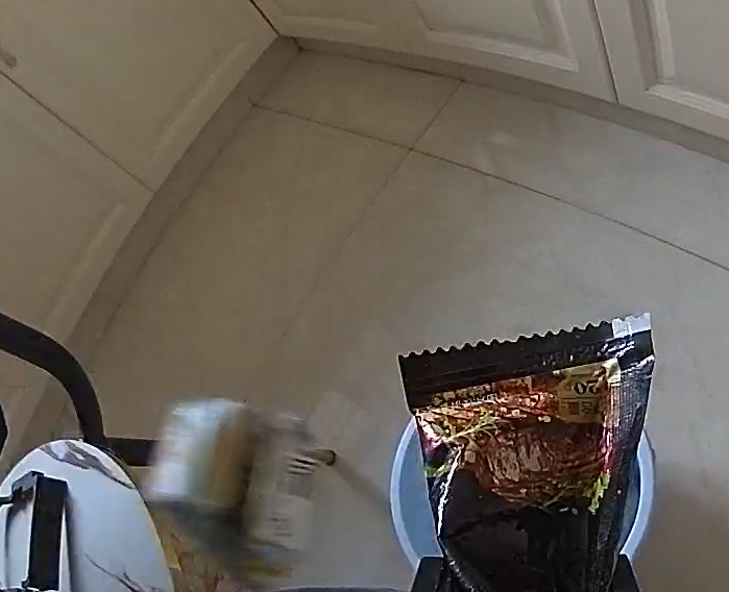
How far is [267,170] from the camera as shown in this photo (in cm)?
124.2

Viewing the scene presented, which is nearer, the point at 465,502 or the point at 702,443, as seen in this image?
the point at 465,502

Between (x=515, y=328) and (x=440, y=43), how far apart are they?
49.2 centimetres

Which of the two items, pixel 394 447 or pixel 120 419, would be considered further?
pixel 120 419

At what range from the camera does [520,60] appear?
90.7 cm

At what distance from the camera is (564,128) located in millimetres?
953

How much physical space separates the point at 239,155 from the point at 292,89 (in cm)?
17.8

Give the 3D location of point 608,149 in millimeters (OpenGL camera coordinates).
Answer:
(351, 229, -900)

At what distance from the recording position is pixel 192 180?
4.364 ft

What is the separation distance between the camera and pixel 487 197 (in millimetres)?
965

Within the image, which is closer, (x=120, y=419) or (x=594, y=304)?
(x=594, y=304)

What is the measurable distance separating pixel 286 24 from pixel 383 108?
1.035 feet

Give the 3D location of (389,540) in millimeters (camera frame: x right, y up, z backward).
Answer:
(26, -322, -813)

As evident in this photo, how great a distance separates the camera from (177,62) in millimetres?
1180

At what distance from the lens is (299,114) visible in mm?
1273

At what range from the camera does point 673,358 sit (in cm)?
73.1

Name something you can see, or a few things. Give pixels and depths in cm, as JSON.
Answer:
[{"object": "black snack wrapper", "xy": [533, 476], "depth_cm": 9.7}]

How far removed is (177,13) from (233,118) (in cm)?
28.0
